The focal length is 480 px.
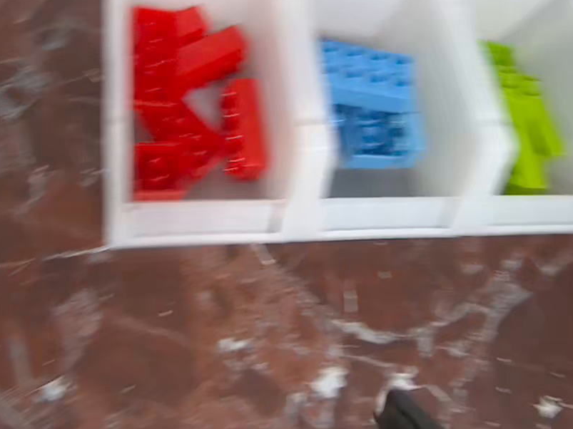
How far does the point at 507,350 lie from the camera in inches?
15.59

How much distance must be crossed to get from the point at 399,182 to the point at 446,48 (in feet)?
0.32

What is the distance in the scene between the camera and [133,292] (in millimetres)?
305

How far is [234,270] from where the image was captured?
335 millimetres

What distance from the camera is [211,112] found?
0.35 metres

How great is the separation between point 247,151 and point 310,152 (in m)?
0.05

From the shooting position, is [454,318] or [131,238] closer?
[131,238]

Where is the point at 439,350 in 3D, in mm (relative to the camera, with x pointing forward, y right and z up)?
(376, 98, -84)

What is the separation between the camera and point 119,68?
0.846ft

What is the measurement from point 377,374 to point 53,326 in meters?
0.21

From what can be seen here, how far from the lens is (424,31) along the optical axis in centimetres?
37.3

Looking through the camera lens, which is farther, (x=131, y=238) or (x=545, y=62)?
(x=545, y=62)

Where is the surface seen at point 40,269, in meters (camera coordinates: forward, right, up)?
(0.286, -0.157, -0.034)

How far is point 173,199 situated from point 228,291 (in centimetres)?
7.6

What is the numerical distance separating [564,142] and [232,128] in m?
0.27

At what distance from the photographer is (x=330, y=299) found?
1.164 ft

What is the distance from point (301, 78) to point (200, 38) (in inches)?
3.71

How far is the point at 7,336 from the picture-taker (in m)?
0.27

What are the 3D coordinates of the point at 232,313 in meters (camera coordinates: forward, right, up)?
(0.327, -0.038, -0.060)

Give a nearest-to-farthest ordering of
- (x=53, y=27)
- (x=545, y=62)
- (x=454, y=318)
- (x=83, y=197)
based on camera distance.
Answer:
(x=83, y=197)
(x=53, y=27)
(x=454, y=318)
(x=545, y=62)

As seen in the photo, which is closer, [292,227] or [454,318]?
[292,227]

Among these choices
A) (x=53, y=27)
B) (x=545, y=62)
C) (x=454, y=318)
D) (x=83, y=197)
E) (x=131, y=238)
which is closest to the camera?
(x=131, y=238)

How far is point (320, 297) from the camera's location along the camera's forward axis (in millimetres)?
353
